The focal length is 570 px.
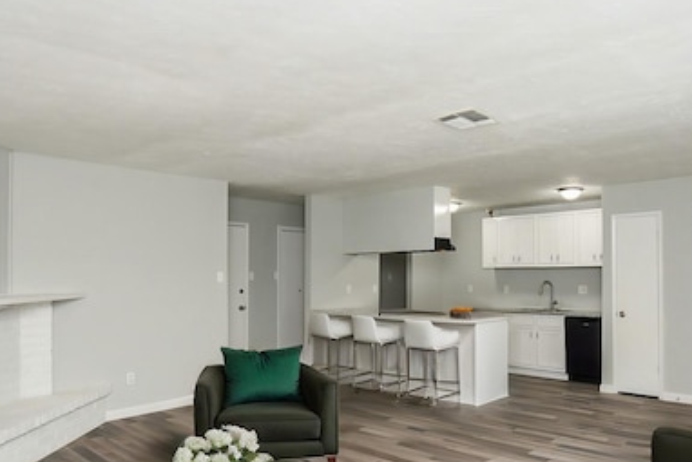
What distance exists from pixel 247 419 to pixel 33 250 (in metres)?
2.67

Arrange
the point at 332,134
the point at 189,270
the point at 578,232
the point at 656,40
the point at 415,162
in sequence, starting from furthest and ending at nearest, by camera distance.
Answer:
the point at 578,232, the point at 189,270, the point at 415,162, the point at 332,134, the point at 656,40

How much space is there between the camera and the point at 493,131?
398 centimetres

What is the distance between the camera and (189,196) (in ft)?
19.8

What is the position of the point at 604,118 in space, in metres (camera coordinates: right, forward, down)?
(1.69, 3.59, -0.73)

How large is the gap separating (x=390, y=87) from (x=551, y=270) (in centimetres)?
551

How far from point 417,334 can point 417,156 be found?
5.91 feet

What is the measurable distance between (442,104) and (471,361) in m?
3.14

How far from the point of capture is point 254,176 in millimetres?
5967

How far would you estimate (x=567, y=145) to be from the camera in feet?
14.2

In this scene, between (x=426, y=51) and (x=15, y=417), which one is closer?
(x=426, y=51)

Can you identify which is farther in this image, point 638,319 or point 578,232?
point 578,232

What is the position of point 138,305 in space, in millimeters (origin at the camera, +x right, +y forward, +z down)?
(-1950, 5660, 728)

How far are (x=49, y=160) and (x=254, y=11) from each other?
3602mm

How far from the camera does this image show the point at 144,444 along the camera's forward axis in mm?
4541

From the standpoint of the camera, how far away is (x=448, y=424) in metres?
4.85

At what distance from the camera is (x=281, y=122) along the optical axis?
12.9ft

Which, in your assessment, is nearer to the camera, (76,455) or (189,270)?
(76,455)

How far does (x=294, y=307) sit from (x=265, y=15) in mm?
6230

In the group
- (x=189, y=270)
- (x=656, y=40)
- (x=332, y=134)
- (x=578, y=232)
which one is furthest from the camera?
(x=578, y=232)

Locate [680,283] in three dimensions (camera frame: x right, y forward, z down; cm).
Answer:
(344, 544, 54)

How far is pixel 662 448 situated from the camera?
7.77 ft

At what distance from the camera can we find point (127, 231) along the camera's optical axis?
5.63 m
